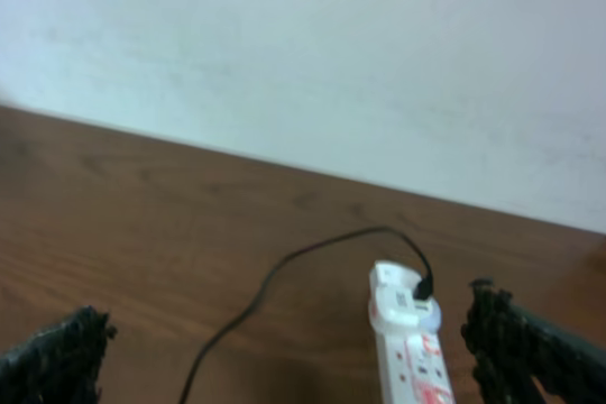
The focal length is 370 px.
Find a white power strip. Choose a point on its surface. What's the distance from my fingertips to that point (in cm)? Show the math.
Where the fingertips would meet: pixel (273, 334), depth ≈ 9.5 cm
White power strip: pixel (405, 319), depth ≈ 36.5 cm
Forward = object depth - fingertip depth = 36.5 - 9.5 = 27.0 cm
Right of the fingertips ≈ 13.3 cm
Down from the fingertips ≈ 8.5 cm
Total distance = √(forward² + right² + down²) = √(27.0² + 13.3² + 8.5²) = 31.3 cm
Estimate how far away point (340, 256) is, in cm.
49.3
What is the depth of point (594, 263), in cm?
56.7
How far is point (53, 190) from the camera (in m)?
0.503
